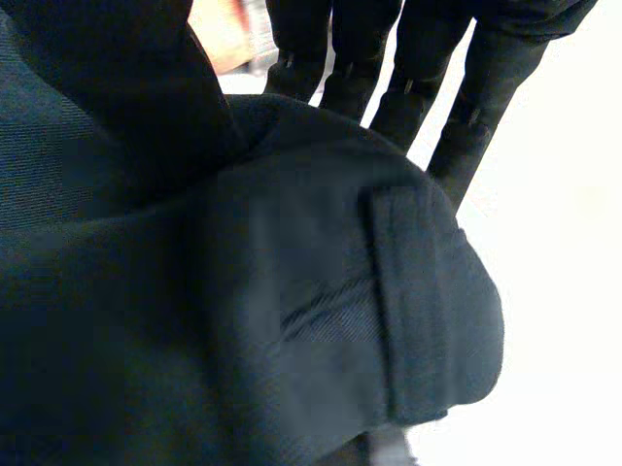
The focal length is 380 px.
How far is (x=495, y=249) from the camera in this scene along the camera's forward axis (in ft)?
1.674

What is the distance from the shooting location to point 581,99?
47.1cm

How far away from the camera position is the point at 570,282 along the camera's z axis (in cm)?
47.0

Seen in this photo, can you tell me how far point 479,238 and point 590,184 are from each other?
0.461 ft

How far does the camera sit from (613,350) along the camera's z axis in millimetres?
434

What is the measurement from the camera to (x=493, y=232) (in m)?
0.532

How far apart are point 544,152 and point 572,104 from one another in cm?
6.5

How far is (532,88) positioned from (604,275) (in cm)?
25.6

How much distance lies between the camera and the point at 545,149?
49.6cm

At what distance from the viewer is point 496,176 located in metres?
0.538

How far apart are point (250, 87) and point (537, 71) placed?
0.403 metres

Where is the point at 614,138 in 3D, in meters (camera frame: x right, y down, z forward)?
(0.362, -0.108, 0.447)

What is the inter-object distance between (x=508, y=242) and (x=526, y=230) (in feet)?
0.089

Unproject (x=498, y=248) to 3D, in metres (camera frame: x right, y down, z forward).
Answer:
(0.257, 0.025, 0.513)

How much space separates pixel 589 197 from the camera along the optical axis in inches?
18.14

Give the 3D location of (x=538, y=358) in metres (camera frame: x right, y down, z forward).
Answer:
(0.266, 0.149, 0.436)

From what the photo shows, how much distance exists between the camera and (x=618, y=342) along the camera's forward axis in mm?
434

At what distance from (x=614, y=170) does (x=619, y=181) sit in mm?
14
